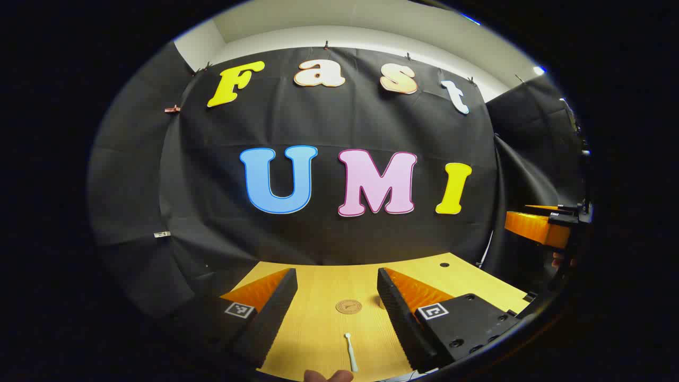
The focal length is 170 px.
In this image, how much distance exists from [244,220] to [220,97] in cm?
74.6

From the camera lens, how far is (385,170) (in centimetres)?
70.6

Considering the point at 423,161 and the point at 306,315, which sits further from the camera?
the point at 423,161

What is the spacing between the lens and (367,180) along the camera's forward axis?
2.330 ft

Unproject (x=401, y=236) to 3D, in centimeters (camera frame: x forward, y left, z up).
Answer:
(78.3, -31.0, -23.0)

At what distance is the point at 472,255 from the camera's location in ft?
2.68

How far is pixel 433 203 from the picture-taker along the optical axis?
74.4 centimetres

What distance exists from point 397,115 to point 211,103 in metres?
0.95

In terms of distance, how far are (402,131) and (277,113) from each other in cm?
56.6

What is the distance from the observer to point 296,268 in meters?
0.78

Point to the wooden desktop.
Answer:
(323, 329)

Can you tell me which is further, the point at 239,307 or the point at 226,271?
the point at 226,271

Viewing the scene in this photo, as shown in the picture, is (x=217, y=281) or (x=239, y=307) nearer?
(x=239, y=307)

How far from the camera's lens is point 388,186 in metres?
0.72

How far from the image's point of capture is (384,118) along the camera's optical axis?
669mm

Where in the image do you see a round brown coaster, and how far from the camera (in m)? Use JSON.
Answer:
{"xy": [348, 306], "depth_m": 0.494}

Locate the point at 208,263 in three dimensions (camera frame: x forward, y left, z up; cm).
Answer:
(62.8, 68.3, -40.4)

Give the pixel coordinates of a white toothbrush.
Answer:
(350, 352)

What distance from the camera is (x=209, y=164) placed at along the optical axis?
2.068 ft

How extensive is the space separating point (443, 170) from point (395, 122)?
0.34 meters
